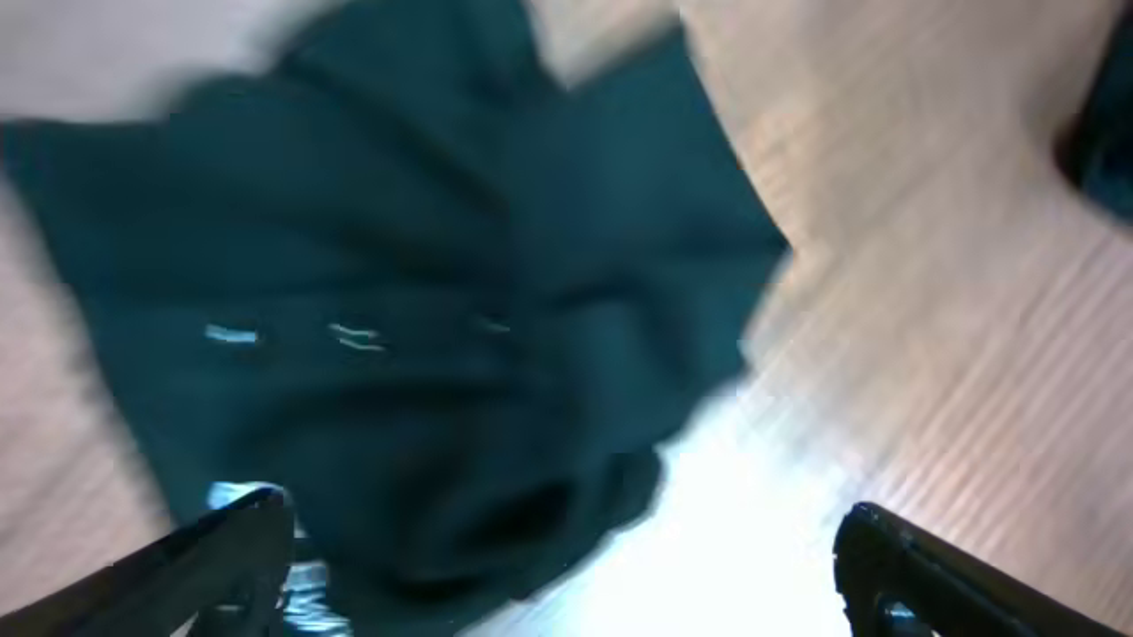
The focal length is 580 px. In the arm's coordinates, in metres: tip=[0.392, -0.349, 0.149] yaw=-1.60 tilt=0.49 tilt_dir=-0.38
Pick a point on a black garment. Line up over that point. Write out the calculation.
Black garment: at (418, 257)
Going straight down, the gripper lands at: (500, 399)
Gap right in the picture ≈ -0.035 m
Gap up in the picture ≈ 0.059 m
Picture right, in the arm's axes = (cos(yaw), sin(yaw)) = (cos(-1.60), sin(-1.60)) = (-0.029, -1.000)
Picture up, in the arm's axes = (-sin(yaw), cos(yaw)) = (1.000, -0.029)
Move = gap right × picture right + gap up × picture up = -0.035 × (-0.029, -1.000) + 0.059 × (1.000, -0.029) = (0.060, 0.033) m
Goal = tip + move = (0.392, -0.349) + (0.060, 0.033) = (0.452, -0.316) m
Distance to move = √(0.060² + 0.033²) = 0.068 m
Already lined up (within 0.02 m)? 0.068 ≥ 0.02, so no
